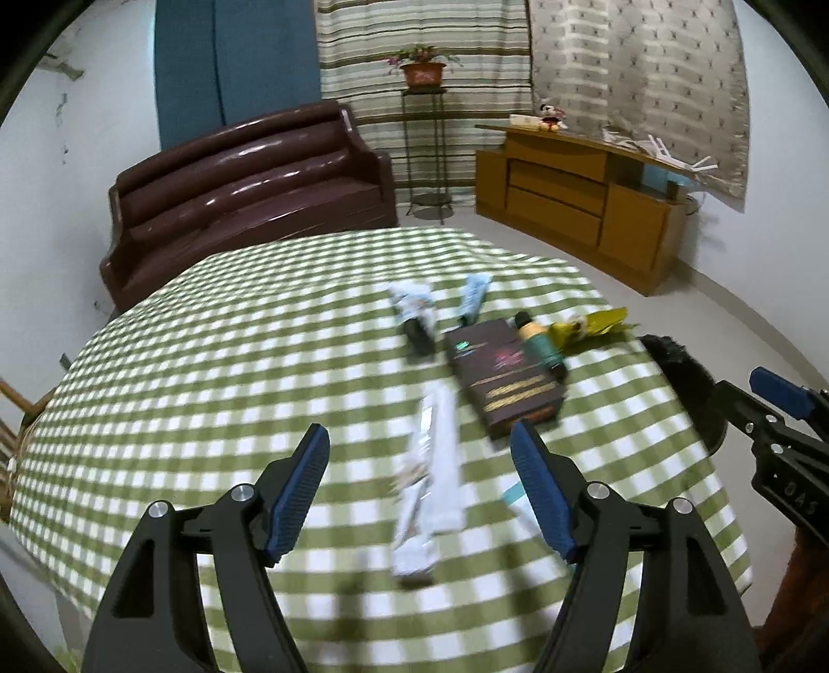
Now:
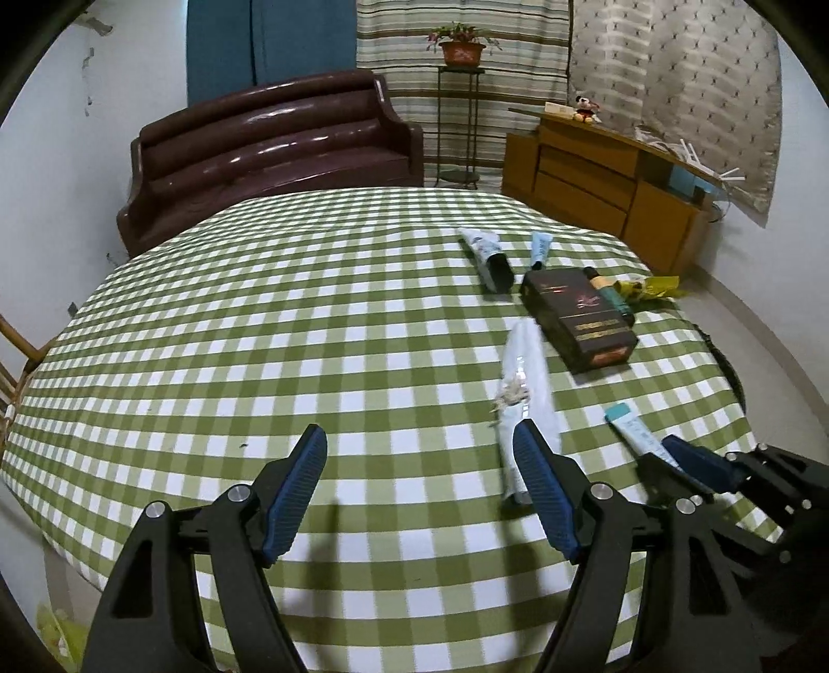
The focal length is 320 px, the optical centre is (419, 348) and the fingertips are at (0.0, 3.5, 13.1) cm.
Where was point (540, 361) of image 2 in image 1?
[449, 432]
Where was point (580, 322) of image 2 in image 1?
[494, 387]
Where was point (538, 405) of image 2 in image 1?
[440, 482]
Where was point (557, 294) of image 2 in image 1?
[473, 356]
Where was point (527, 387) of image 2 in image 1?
[427, 465]
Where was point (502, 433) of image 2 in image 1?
[399, 513]
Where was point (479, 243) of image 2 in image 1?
[403, 302]
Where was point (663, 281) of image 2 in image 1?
[608, 315]
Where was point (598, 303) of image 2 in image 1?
[521, 359]
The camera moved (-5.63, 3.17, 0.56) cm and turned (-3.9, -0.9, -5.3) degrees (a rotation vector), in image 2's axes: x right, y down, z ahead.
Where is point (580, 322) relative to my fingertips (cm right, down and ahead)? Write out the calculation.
In image 1: (494, 387)
Lens distortion: too large to triangulate
Depth ~ 18.6 cm
Right of the camera ~ 10.4 cm
Down from the camera ~ -1.6 cm
From the fingertips = (right, down, depth) - fingertips = (10.4, -1.6, 18.6) - (0.0, 3.5, 13.1) = (10.4, -5.1, 5.5) cm
Between the fingers? no
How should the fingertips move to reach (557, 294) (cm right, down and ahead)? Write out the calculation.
In image 1: (473, 356)
Lens distortion: too large to triangulate
Depth ~ 20.6 cm
Right of the camera ~ 9.7 cm
Down from the camera ~ -3.7 cm
From the fingertips = (right, down, depth) - fingertips = (9.7, -3.7, 20.6) - (0.0, 3.5, 13.1) = (9.7, -7.2, 7.5) cm
Between the fingers? no
